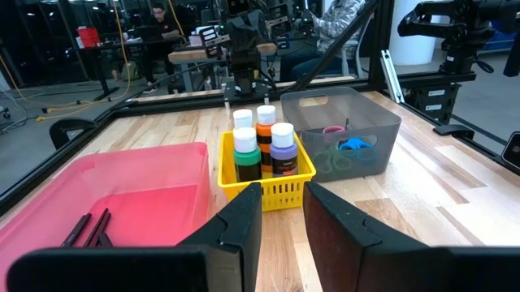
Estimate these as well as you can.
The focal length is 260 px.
How should the bottle at pixel (284, 148) be displaced, using the camera's left/right, up/down and forward/back directions, so that it sits where the yellow basket at pixel (282, 189) is?
(A) 0.00 metres left / 0.05 metres down / 0.00 metres back (B) 0.00 metres left / 0.05 metres up / 0.00 metres back
(A)
For moving the white cap at pixel (282, 129) to the yellow basket at pixel (282, 189), state the direction in the image: up or down.
(A) up (B) down
(B)
Is the white cap at pixel (282, 129) slimmer than 0.06 metres?
(A) No (B) Yes
(B)
